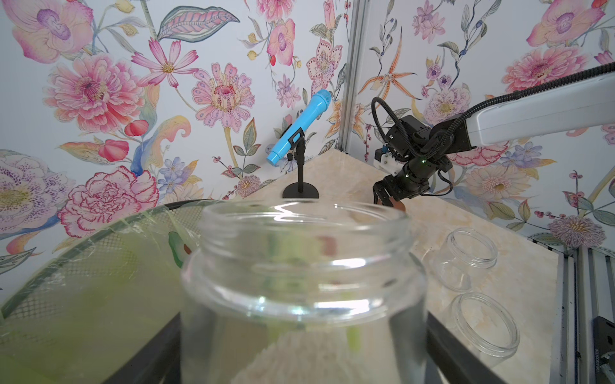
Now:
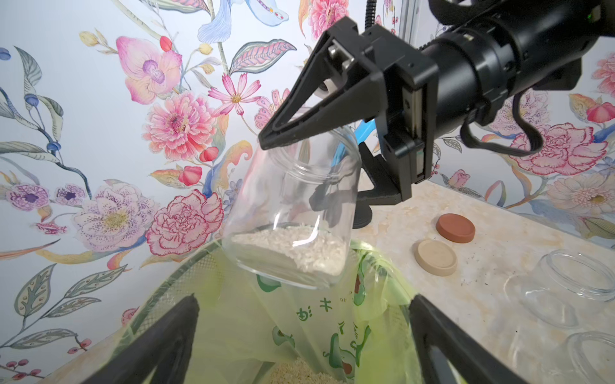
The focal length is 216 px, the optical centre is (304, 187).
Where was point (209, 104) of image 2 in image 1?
[134, 72]
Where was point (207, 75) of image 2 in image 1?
[129, 37]
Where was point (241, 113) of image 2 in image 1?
[175, 85]
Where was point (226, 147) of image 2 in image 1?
[158, 121]
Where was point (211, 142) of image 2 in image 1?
[139, 115]
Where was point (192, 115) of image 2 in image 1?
[111, 82]
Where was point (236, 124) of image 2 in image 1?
[169, 97]
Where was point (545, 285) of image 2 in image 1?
[452, 258]
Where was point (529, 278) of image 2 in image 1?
[441, 253]
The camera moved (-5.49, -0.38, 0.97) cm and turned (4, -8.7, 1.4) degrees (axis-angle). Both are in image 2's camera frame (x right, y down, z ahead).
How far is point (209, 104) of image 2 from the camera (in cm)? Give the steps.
In image 1: (134, 72)
Lens distortion: small, but non-square pixels can throw off triangulation
Depth by eye: about 40.9 cm
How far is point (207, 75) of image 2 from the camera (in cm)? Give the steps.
In image 1: (129, 37)
Lens distortion: small, but non-square pixels can throw off triangulation
Depth by eye: about 39.0 cm
